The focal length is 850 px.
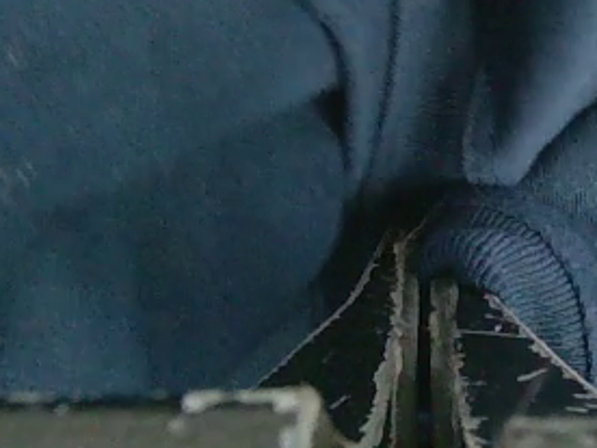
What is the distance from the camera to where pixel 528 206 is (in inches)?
5.17

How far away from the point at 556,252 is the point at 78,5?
0.257 ft

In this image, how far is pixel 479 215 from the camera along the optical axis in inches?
5.12

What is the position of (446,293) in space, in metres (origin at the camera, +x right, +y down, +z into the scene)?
(0.020, 0.009, 0.112)

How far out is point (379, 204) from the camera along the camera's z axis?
0.463ft

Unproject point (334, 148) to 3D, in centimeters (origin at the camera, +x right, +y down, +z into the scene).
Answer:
(0.6, -1.2, 13.8)

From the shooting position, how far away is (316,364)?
91 millimetres

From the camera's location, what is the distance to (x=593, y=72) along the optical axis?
13.0 centimetres

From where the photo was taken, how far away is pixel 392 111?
0.439 ft

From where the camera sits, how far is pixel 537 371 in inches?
3.36

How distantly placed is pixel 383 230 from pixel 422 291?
26 mm

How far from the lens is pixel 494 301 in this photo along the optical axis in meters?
0.11

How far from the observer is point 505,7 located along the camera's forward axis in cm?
12.7

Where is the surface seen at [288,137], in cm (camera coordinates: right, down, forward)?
(-0.1, -1.4, 13.7)

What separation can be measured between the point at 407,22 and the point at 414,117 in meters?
0.02
